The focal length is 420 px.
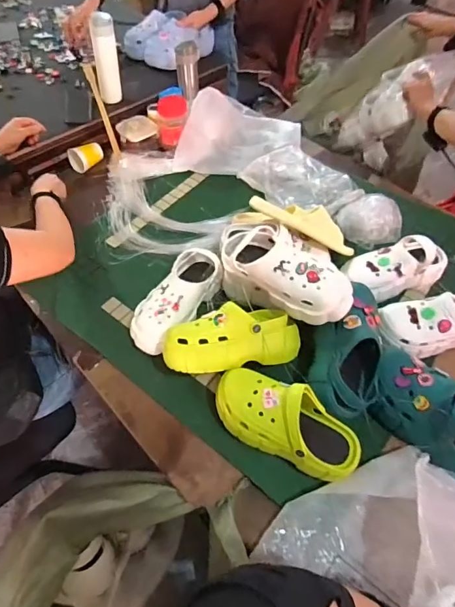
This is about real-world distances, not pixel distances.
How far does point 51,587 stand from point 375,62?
1.567m

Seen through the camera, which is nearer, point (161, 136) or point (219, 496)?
point (219, 496)

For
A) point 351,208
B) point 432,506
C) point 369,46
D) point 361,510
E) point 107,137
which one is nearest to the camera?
point 432,506

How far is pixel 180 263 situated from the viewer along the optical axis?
0.882 meters

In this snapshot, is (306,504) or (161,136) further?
(161,136)

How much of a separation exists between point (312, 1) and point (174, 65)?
70.6cm

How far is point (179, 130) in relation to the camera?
1.189 meters

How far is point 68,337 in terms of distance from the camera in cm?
83.7

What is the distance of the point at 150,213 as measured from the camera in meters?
1.081

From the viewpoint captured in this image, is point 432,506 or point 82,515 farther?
point 82,515

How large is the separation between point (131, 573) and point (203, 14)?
4.875ft

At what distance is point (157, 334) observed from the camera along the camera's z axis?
0.816 m

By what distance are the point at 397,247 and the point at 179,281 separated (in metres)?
0.453

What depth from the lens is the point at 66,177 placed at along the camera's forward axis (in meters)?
1.199

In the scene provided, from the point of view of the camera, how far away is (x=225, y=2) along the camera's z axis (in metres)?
1.311

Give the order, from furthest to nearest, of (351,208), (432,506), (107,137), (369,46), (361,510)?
1. (369,46)
2. (107,137)
3. (351,208)
4. (361,510)
5. (432,506)

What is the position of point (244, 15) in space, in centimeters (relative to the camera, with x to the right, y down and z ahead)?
(6.2, -118.7, 177.6)

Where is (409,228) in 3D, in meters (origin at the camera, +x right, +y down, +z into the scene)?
(0.439, -0.181, 1.087)

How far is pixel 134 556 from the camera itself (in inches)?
30.04

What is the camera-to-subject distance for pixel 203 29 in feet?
4.289

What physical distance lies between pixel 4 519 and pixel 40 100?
121.4 cm

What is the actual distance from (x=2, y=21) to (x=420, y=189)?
1.846 metres

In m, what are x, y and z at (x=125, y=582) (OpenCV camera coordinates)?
(-0.179, 0.487, 0.712)
